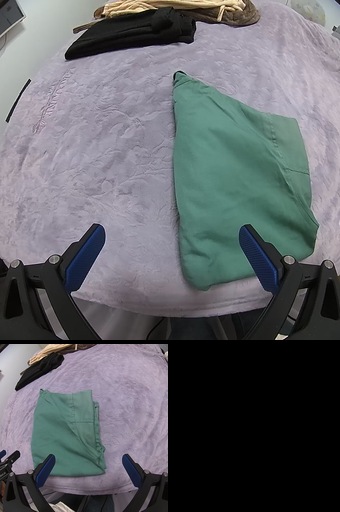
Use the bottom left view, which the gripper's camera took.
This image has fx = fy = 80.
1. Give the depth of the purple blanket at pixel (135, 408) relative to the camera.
25.3 centimeters.
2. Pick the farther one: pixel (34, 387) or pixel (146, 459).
Pixel (34, 387).
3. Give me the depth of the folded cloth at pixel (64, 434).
23.6 centimeters.
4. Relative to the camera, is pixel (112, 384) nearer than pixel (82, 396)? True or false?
False.
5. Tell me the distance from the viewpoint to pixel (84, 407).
23.8 centimeters.
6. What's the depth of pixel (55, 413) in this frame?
25.0 centimeters.
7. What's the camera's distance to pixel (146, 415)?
23.4 centimeters.
